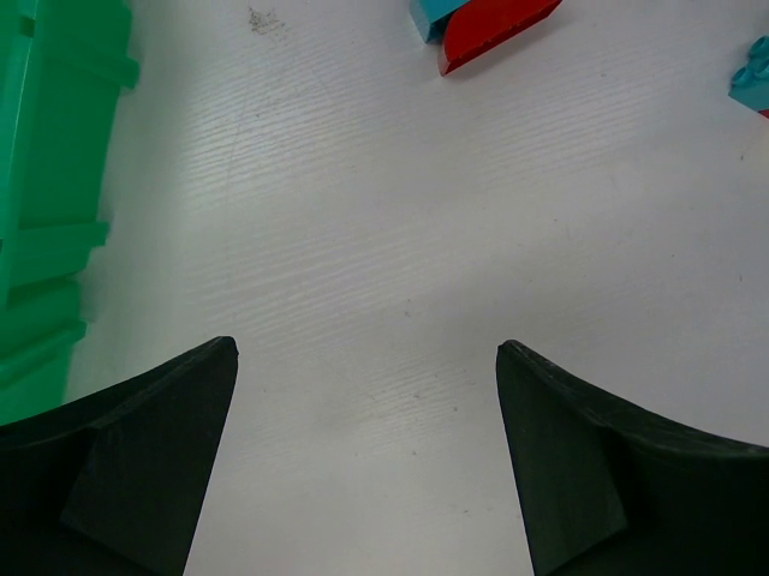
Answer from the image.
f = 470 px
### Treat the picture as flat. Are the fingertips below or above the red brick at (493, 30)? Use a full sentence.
The fingertips appear below the red brick at (493, 30) in the picture.

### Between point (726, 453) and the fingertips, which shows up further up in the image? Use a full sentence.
In the image, the fingertips appear further up.

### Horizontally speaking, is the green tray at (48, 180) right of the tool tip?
no

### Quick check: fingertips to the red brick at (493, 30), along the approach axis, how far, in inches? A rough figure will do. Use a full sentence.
The fingertips would draw even with the red brick at (493, 30) after a forward move of 6 in.

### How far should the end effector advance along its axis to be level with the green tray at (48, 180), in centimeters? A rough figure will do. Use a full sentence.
Only counting the approach direction, the green tray at (48, 180) is forward of the fingertip plane by 9 cm.

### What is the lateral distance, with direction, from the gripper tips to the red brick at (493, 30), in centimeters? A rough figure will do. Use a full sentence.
The horizontal offset in the image from the tool tip to the red brick at (493, 30) is 6 cm right.

